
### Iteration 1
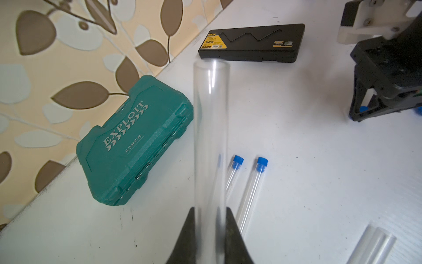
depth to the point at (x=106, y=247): 26.3 centimetres
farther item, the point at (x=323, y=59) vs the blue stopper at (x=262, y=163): the point at (x=323, y=59)
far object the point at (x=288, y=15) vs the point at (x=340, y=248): the point at (x=288, y=15)

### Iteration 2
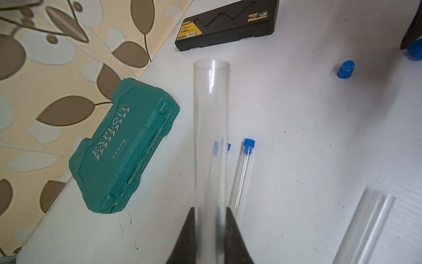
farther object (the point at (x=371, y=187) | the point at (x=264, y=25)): the point at (x=264, y=25)
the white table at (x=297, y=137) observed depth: 20.7 centimetres

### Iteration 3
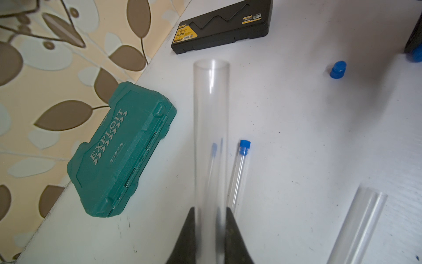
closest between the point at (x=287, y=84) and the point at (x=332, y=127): the point at (x=332, y=127)
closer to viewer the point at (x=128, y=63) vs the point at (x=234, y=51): the point at (x=234, y=51)

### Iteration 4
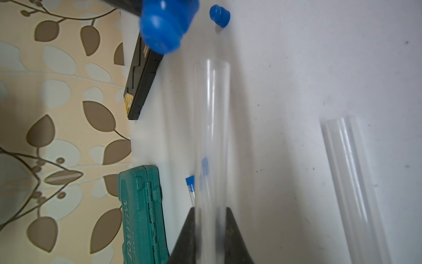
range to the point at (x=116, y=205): 46.7 centimetres
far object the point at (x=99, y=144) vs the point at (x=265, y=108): the point at (x=99, y=144)
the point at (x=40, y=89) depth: 40.7 centimetres
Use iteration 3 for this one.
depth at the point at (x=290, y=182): 19.1 centimetres
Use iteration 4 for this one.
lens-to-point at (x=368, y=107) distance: 8.6 centimetres

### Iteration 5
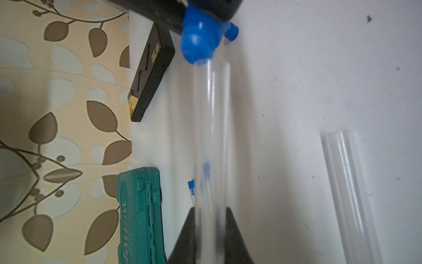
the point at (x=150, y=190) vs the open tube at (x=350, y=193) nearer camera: the open tube at (x=350, y=193)
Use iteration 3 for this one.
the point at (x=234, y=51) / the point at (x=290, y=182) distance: 26.3 centimetres

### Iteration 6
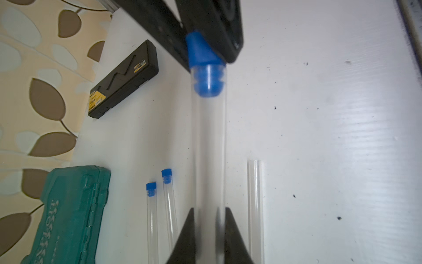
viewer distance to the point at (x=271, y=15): 23.5 centimetres
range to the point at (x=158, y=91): 32.1 centimetres
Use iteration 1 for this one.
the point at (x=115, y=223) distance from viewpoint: 27.8 centimetres
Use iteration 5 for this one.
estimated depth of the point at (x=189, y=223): 7.0 centimetres
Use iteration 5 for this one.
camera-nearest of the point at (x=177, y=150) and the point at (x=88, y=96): the point at (x=177, y=150)
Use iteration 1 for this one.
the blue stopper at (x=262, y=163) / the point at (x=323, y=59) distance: 23.8 centimetres
